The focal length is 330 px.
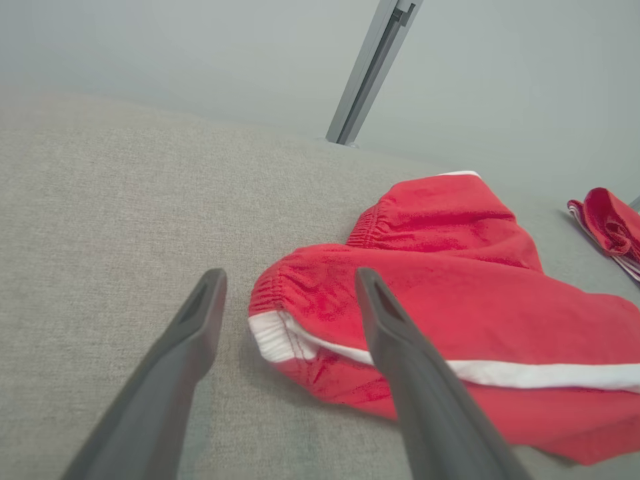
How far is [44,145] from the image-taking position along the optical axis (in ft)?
0.715

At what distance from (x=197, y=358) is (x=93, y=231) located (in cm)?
14.7

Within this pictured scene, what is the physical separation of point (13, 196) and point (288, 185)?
18.5 cm

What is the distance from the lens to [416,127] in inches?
28.49

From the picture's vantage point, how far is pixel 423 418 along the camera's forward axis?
0.062 meters

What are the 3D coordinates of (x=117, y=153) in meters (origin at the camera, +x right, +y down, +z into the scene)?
(-0.152, -0.065, 0.236)

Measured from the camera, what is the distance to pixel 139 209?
0.659 ft

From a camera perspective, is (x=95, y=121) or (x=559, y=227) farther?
(x=559, y=227)

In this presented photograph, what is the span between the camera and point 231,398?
0.470 ft

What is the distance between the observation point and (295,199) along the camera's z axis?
0.268 m

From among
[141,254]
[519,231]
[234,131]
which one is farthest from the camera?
[234,131]

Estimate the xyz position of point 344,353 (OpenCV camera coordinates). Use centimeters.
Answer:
(1.0, 4.6, 13.2)

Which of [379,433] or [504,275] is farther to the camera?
[504,275]

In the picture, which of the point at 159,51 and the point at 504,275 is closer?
the point at 504,275

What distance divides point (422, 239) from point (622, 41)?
78.1 cm

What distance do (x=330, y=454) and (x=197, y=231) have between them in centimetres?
14.6

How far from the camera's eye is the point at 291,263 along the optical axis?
5.21 inches

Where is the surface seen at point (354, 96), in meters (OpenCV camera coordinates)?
(0.065, -0.278, 0.651)

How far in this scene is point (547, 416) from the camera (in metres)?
0.167

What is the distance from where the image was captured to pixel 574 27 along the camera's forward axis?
627 mm

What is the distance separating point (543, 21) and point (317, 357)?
0.764 metres

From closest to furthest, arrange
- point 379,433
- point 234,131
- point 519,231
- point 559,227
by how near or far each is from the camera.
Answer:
1. point 379,433
2. point 519,231
3. point 234,131
4. point 559,227

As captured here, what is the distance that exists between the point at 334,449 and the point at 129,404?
117 mm
